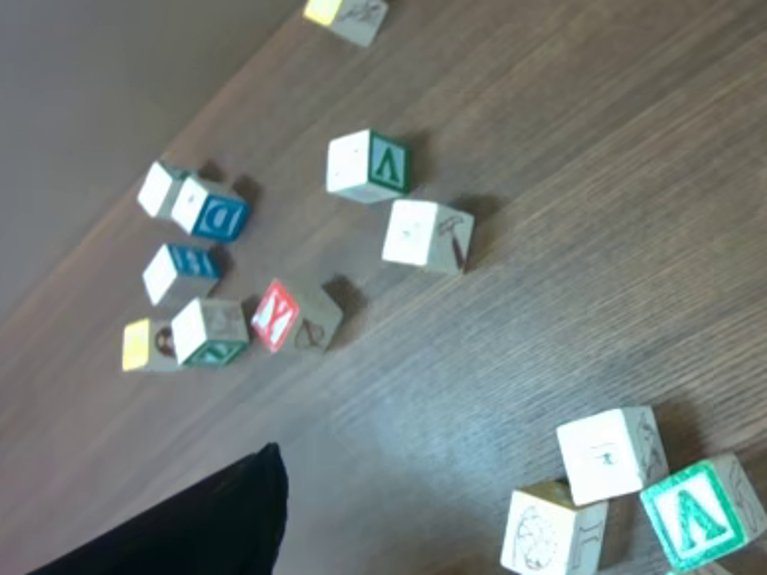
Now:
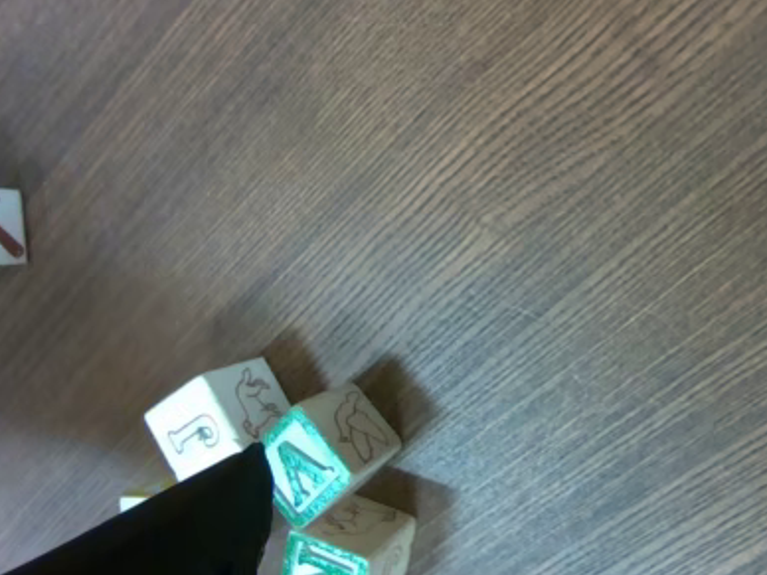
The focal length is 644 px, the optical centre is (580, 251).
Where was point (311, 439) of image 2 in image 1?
[714, 496]
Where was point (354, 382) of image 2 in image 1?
[735, 452]
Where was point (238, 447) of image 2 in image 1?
[638, 480]
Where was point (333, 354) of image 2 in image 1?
[718, 421]
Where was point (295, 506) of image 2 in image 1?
[679, 552]
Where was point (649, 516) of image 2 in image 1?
out of view
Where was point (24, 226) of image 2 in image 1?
[469, 244]
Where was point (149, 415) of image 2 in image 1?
[560, 429]
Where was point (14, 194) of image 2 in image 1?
[471, 219]
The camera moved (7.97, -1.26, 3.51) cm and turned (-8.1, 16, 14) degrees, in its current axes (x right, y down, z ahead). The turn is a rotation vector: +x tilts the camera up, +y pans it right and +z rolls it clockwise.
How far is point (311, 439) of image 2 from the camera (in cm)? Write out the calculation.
Match in image 1: (714, 496)
Lens distortion: small
With the camera's turn undone = (714, 496) rotated by (8.1, -16, -14) degrees = (573, 376)
Disparity in x = 573 - 311 = 262 px
Pixels from centre = 573 - 580 = -7 px
Depth = (focal length * move right - pixels from centre * move ahead) / disparity = (644 * 7.97 - (-7) * 3.51) / 262 = (5132.68 - (-24.57)) / 262 = 5157.25 / 262 = 19.7 cm
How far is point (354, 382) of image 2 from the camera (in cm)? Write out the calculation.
Match in image 1: (735, 452)
Lens distortion: small
With the camera's turn undone = (735, 452) rotated by (8.1, -16, -14) degrees = (582, 332)
Disparity in x = 582 - 354 = 228 px
Pixels from centre = 582 - 580 = 2 px
Depth = (focal length * move right - pixels from centre * move ahead) / disparity = (644 * 7.97 - 2 * 3.51) / 228 = (5132.68 - 7.02) / 228 = 5125.66 / 228 = 22.5 cm
